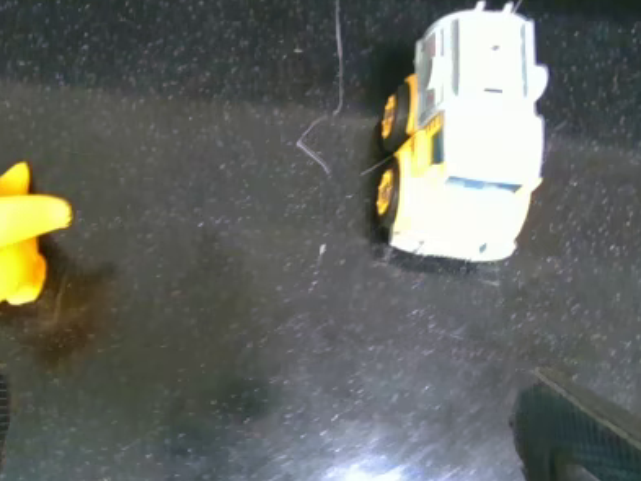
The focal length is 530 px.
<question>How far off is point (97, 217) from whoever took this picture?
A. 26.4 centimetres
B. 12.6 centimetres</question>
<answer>A.</answer>
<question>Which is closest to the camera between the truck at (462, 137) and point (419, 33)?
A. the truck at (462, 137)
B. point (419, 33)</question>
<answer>A.</answer>
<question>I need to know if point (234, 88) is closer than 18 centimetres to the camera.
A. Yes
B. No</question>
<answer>B.</answer>
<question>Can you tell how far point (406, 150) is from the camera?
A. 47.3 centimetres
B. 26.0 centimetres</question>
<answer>B.</answer>
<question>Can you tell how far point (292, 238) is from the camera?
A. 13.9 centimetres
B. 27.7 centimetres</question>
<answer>B.</answer>
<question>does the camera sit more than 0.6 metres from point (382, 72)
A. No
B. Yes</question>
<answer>A.</answer>
